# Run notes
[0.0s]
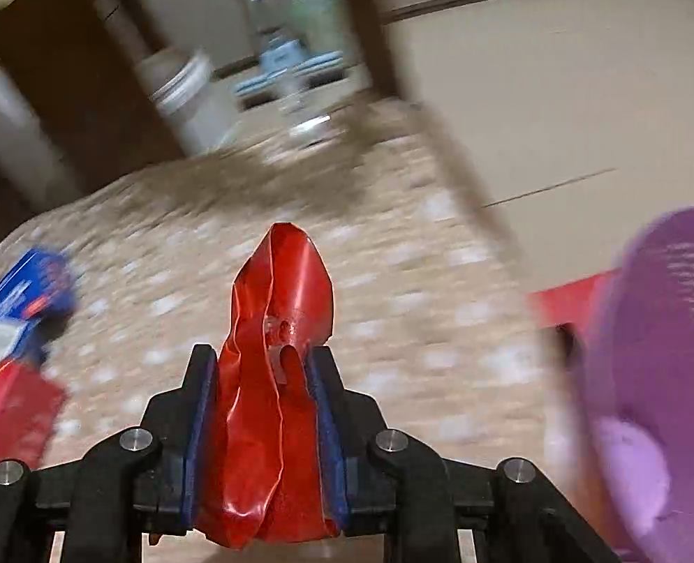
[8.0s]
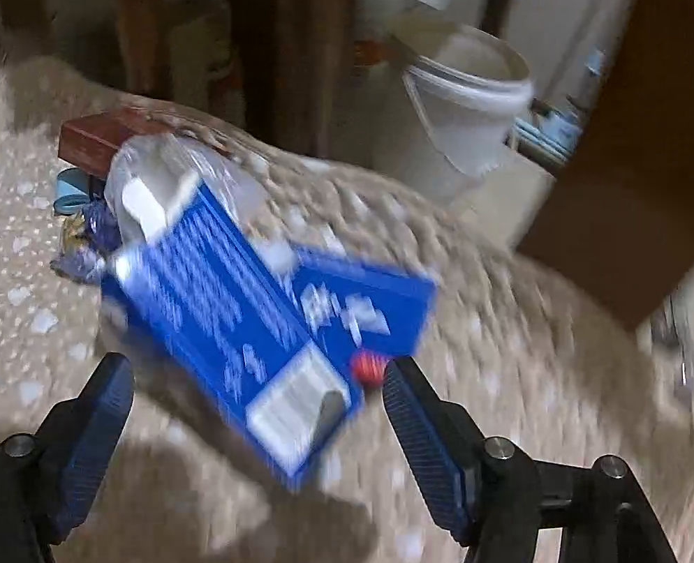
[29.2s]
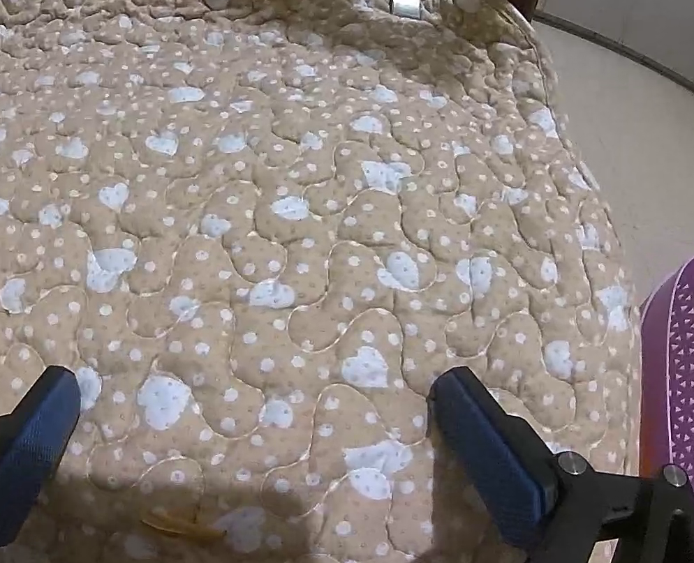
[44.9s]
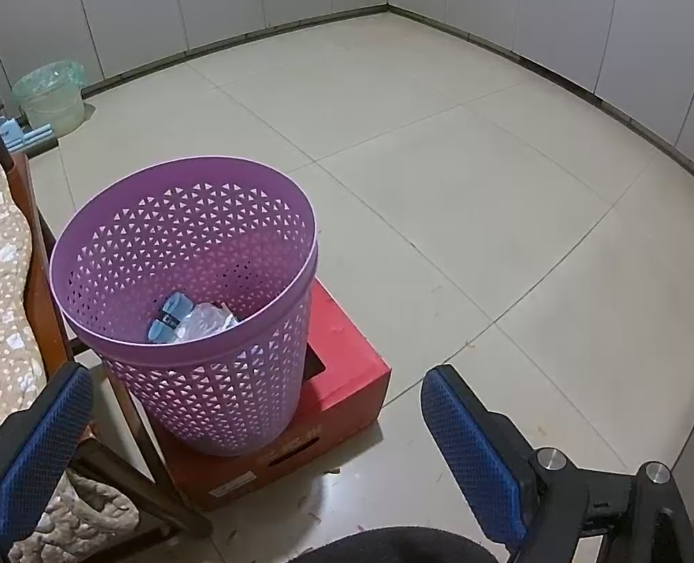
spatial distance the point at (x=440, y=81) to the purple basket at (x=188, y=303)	136 cm.
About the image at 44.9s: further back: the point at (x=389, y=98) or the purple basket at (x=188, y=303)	The point at (x=389, y=98).
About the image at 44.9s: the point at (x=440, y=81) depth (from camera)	146 cm.
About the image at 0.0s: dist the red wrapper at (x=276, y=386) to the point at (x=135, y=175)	23 cm.
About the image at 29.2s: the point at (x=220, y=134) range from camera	15 cm.
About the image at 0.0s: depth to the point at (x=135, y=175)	27 cm.
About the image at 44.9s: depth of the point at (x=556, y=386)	71 cm.
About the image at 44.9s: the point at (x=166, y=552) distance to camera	50 cm.
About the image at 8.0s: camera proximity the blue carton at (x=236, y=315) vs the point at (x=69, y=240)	The blue carton at (x=236, y=315).
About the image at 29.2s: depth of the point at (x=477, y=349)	12 cm.
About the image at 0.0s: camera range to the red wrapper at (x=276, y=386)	10 cm.
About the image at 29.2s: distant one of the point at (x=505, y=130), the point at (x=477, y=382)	The point at (x=505, y=130).
